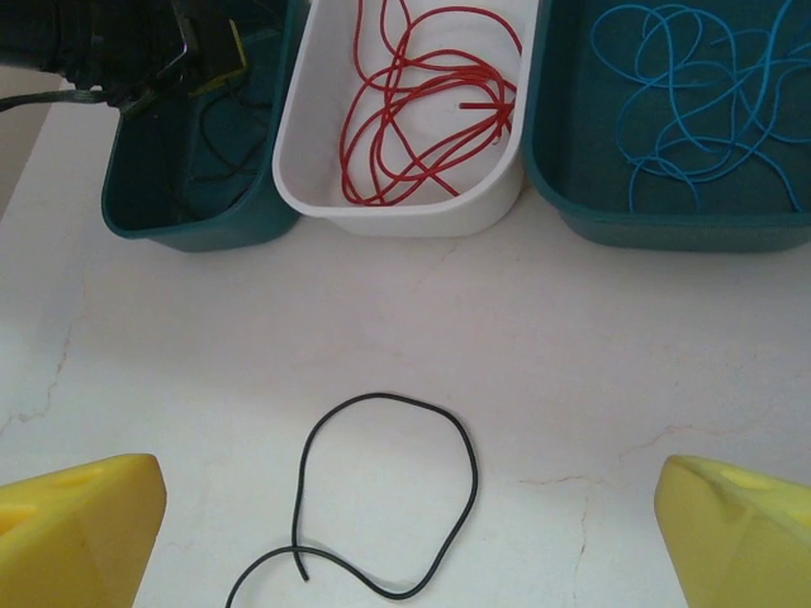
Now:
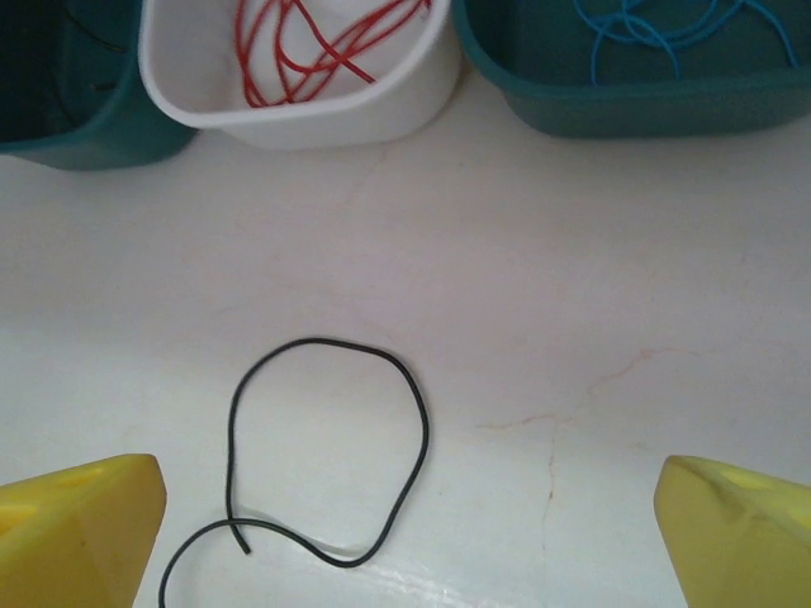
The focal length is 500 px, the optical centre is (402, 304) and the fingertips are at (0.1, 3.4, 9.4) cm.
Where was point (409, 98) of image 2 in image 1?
[483, 207]
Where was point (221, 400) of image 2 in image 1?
[296, 441]
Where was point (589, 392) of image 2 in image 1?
[620, 458]
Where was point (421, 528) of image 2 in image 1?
[465, 569]
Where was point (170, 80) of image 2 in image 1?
[292, 177]
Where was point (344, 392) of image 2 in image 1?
[405, 441]
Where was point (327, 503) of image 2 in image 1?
[381, 540]
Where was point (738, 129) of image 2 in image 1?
[749, 250]
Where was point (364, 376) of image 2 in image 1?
[424, 430]
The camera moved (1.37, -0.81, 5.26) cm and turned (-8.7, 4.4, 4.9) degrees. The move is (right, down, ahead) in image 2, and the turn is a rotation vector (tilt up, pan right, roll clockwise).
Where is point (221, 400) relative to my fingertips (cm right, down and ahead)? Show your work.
In image 1: (296, 441)
Lens distortion: small
Without the rotation = (296, 441) rotated by (8.7, -4.4, -4.9) degrees = (268, 374)
Shift in x = 268 - 221 = 47 px
Pixels from centre = 268 - 402 = -134 px
Depth = (focal length * move right - pixels from centre * move ahead) / shift = (500 * 1.37 - (-134) * 5.26) / 47 = (685 - (-704.84)) / 47 = 1389.84 / 47 = 29.6 cm
Right of the camera = (x - centre x) * depth / focal length = (221 - 402) * 29.6 / 500 = -10.7 cm
Down from the camera = (y - centre y) * depth / focal length = (400 - 304) * 29.6 / 500 = 5.7 cm
From the fingertips = (right, down, depth) - fingertips = (-10.7, 5.7, 29.6) - (0.1, 3.4, 9.4) = (-10.8, 2.3, 20.2) cm
If I closed now, would that point be between the fingertips? no
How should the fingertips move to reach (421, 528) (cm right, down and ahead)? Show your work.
In image 1: (465, 569)
Lens distortion: small
Without the rotation = (465, 569) rotated by (8.7, -4.4, -4.9) degrees = (441, 473)
Shift in y = 473 - 528 = -55 px
Pixels from centre = 473 - 304 = 169 px
Depth = (focal length * move down - pixels from centre * move ahead) / shift = (500 * (-0.81) - 169 * 5.26) / (-55) = (-405 - 888.94) / (-55) = -1293.94 / (-55) = 23.5 cm
Right of the camera = (x - centre x) * depth / focal length = (421 - 402) * 23.5 / 500 = 0.9 cm
Down from the camera = (y - centre y) * depth / focal length = (528 - 304) * 23.5 / 500 = 10.5 cm
From the fingertips = (right, down, depth) - fingertips = (0.9, 10.5, 23.5) - (0.1, 3.4, 9.4) = (0.8, 7.1, 14.1) cm
If I closed now, would that point be between the fingertips? no
